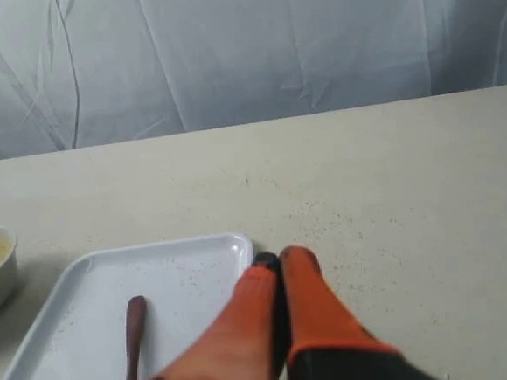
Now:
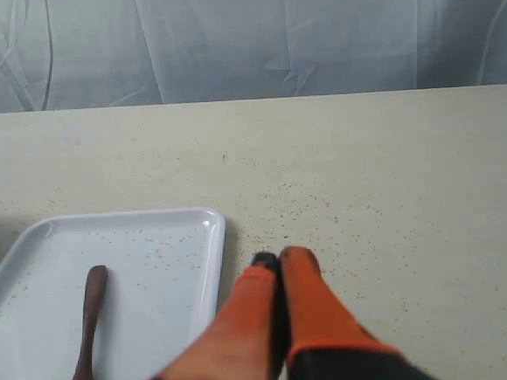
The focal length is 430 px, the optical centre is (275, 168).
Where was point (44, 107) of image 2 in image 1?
[74, 145]
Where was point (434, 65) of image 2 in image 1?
[447, 69]
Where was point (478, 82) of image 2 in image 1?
[493, 83]
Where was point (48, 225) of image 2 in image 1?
[88, 261]
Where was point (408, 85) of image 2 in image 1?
[423, 91]
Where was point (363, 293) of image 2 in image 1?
[391, 307]
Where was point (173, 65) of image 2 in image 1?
[192, 94]
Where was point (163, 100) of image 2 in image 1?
[185, 128]
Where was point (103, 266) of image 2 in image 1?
[141, 297]
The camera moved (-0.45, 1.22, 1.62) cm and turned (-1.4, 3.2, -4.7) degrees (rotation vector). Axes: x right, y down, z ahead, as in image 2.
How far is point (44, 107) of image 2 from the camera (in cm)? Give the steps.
Match in image 1: (74, 145)
Lens distortion: small
With the camera's turn undone = (74, 145) rotated by (1.4, -3.2, 4.7) degrees = (47, 116)
Disparity in y = 116 − 107 = 9 px, too small to triangulate
Depth by eye ≈ 82.4 cm
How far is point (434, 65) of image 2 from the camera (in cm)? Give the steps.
Match in image 1: (447, 69)
Lens distortion: small
With the camera's turn undone = (447, 69) rotated by (1.4, -3.2, 4.7) degrees = (428, 73)
Disparity in y = 73 − 65 = 8 px, too small to triangulate
Depth by eye ≈ 76.8 cm
